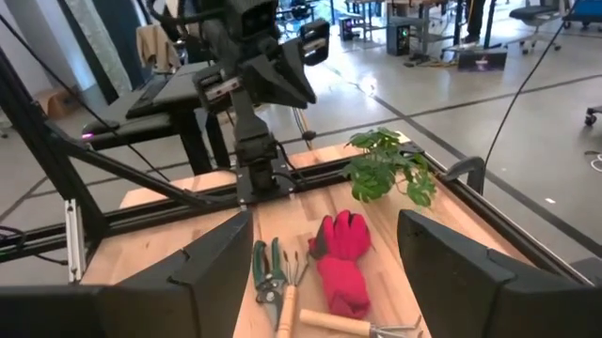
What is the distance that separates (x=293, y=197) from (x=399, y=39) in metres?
4.941

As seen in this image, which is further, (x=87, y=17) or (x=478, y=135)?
(x=87, y=17)

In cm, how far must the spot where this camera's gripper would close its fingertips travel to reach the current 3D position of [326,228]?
38.6

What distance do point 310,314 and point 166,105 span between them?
33.81 inches

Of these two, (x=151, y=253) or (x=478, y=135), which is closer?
(x=151, y=253)

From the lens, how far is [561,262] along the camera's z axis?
416 millimetres

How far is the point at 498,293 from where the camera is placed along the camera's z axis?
0.197 feet

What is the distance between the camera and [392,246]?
1.663 feet

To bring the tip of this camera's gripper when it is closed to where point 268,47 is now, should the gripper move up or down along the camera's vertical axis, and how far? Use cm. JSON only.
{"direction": "up", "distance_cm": 16.4}

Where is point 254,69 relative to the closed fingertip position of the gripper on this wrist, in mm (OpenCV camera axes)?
(-59, -131, 227)

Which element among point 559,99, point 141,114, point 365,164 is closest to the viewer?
point 365,164

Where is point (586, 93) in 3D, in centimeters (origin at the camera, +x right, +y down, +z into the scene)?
(264.8, -71.0, 277.8)

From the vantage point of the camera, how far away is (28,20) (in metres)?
3.984

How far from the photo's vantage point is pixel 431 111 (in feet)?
9.771

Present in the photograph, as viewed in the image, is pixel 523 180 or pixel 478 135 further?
pixel 478 135

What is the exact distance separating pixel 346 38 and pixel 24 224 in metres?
5.859

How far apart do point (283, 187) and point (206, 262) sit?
0.600 metres

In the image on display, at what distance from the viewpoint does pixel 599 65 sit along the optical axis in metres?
3.269

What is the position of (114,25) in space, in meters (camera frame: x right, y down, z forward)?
(-2.782, -2.197, 4.579)

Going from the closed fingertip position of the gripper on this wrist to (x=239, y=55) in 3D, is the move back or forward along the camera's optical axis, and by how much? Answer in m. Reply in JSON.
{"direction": "forward", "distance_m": 0.241}

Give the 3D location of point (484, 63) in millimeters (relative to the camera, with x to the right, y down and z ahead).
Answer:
(2273, -1307, 3681)

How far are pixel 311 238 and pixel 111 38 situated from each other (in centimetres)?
534.3

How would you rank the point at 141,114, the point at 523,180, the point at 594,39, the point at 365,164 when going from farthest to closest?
the point at 594,39, the point at 523,180, the point at 141,114, the point at 365,164

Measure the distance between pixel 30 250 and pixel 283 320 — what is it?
0.570 metres

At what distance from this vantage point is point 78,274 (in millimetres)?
551

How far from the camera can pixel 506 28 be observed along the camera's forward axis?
15.094 feet

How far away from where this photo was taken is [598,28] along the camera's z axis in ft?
14.581
